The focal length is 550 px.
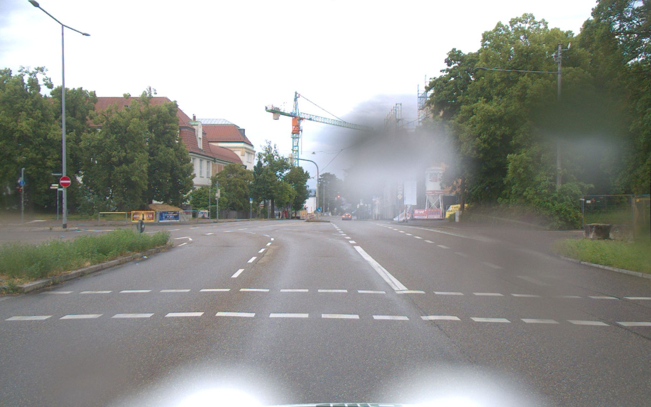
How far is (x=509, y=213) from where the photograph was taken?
38.0 metres

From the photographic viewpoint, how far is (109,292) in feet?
31.5

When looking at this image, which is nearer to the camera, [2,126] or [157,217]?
[157,217]

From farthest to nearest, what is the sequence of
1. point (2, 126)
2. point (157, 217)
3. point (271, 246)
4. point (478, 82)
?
point (2, 126), point (157, 217), point (478, 82), point (271, 246)

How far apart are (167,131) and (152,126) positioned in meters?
1.87

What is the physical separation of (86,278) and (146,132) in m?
51.3

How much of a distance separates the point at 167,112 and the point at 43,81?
1175 centimetres

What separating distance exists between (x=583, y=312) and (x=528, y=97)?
30.9 m

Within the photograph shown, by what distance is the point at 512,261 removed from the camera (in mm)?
15839

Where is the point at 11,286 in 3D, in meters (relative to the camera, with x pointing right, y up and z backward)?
(-5.51, -1.41, -9.45)

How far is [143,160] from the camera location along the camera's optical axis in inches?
1958

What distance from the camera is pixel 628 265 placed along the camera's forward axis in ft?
45.4

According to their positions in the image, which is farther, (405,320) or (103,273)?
(103,273)

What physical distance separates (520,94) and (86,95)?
4615 centimetres

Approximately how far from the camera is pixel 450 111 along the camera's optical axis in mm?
49341

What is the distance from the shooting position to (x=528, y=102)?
3625 cm

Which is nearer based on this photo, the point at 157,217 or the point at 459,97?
the point at 459,97

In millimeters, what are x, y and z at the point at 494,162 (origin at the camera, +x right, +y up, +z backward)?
(11637, 2528, -38957)

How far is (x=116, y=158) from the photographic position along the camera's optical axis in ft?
160

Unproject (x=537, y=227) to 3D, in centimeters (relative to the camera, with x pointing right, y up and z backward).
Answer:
(1279, -157, -3391)

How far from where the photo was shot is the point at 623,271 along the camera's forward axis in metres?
13.9

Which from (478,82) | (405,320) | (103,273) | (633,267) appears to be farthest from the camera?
(478,82)

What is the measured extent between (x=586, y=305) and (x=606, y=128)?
12940mm
